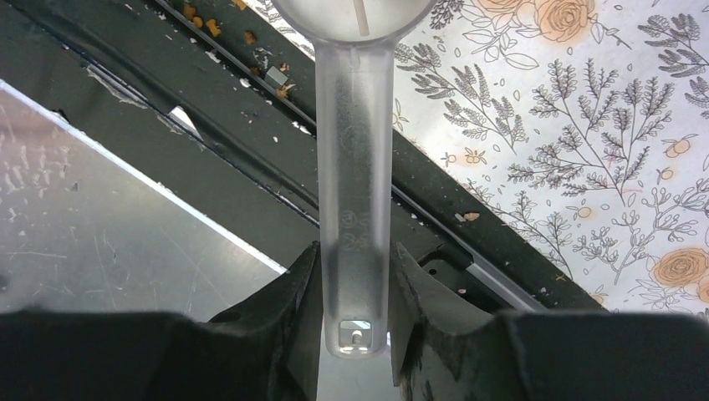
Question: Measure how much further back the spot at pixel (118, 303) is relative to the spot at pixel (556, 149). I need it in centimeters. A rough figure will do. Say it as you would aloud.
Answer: fourteen centimetres

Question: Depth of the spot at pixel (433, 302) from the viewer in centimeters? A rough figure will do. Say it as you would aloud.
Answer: eight centimetres

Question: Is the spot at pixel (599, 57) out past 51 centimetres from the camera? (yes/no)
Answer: no

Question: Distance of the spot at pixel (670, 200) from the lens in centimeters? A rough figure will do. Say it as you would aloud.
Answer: twenty-five centimetres

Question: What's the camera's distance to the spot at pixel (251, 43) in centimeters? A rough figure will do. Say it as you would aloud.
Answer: twenty-five centimetres

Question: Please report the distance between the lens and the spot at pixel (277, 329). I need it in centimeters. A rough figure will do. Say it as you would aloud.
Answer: six centimetres

